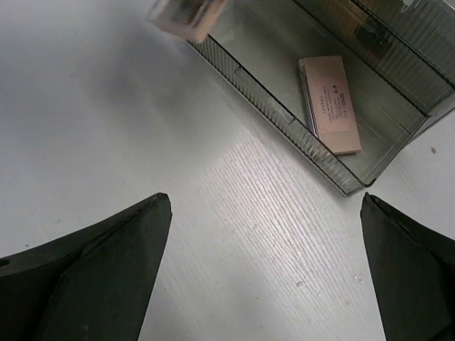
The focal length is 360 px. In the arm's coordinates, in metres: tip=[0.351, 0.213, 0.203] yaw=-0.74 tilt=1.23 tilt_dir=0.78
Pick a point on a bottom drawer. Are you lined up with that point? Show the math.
Bottom drawer: at (257, 44)
Where the gripper would land if lowered vertically: (245, 250)
Offset right in the picture ≈ 0.003 m
Offset up in the picture ≈ 0.218 m
Picture right, in the arm's axes = (cos(yaw), sin(yaw)) = (cos(-0.74), sin(-0.74)) = (0.738, -0.674)
Picture up, in the arm's axes = (-sin(yaw), cos(yaw)) = (0.674, 0.738)
Move = offset right × picture right + offset up × picture up = 0.003 × (0.738, -0.674) + 0.218 × (0.674, 0.738) = (0.149, 0.159) m
New position = tip + move = (0.351, 0.213) + (0.149, 0.159) = (0.500, 0.372) m
Distance to move = √(0.149² + 0.159²) = 0.218 m
Lined up (within 0.02 m)? 0.218 ≥ 0.02, so no
